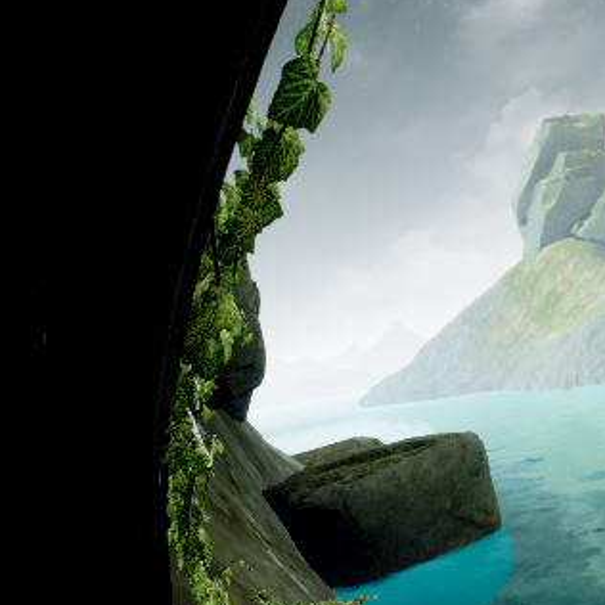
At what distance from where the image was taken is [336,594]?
716cm

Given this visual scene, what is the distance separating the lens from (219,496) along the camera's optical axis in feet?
21.8

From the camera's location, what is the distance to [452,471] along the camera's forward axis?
27.8ft

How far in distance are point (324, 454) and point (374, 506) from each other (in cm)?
613

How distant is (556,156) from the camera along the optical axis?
66.8m

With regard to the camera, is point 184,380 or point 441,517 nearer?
point 184,380

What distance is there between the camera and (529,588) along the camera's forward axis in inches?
946

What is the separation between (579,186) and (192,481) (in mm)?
67394

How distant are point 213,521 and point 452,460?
156 inches

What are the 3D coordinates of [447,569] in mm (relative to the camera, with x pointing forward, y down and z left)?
(8082, 3722, -1982)

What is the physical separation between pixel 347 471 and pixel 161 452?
473 centimetres

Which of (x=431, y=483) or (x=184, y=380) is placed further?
(x=431, y=483)

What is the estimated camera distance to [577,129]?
6698 centimetres

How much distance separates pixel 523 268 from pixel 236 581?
61.7 metres

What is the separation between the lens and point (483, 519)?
28.6 ft

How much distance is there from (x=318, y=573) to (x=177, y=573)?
3147 millimetres

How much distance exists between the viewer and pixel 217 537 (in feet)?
18.7

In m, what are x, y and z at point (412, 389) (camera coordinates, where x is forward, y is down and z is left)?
(61.06, 9.20, -10.88)

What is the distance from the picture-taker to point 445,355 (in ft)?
202

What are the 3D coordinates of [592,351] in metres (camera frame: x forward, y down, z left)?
(37.14, 3.26, -17.15)
